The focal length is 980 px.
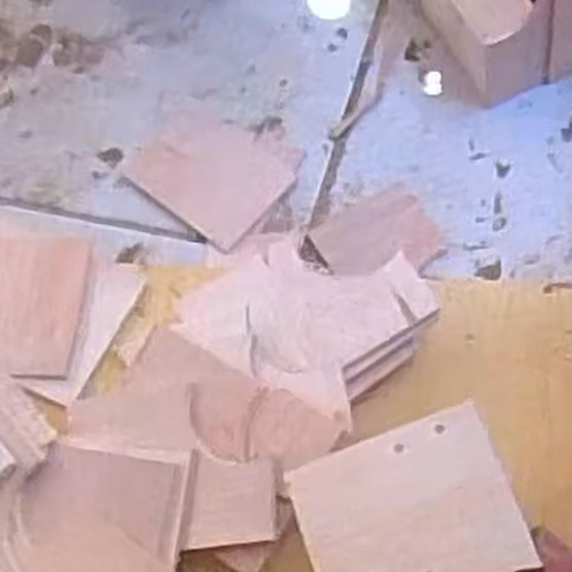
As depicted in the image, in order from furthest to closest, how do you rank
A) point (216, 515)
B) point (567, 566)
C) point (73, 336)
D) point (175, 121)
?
1. point (175, 121)
2. point (73, 336)
3. point (216, 515)
4. point (567, 566)

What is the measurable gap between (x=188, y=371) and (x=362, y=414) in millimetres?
79

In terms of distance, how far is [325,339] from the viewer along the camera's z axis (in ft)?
1.426

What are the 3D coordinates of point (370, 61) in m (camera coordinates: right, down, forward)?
(0.061, -0.156, 0.700)

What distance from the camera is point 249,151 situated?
0.681m

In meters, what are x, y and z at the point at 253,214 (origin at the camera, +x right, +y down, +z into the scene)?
(-0.020, -0.047, 0.662)

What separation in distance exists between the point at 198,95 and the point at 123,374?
0.311 metres

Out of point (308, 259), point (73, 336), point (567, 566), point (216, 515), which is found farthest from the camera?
point (308, 259)

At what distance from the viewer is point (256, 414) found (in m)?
0.417

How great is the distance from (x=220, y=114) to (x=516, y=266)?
23.3cm

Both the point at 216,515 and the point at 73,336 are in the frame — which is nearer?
the point at 216,515

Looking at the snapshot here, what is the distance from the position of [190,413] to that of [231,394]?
0.062ft

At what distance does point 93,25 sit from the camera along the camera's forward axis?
75.2cm

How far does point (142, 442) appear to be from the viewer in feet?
1.406

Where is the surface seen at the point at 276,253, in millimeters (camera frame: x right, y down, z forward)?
(-5, -20, 640)

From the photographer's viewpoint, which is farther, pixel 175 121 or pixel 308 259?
pixel 175 121

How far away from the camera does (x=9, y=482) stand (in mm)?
438

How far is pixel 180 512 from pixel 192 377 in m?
0.059

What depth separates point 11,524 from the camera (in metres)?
0.430

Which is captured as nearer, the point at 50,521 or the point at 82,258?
the point at 50,521

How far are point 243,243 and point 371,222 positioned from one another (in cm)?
8.4

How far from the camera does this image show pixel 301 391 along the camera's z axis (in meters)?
0.416

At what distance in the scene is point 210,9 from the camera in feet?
2.431
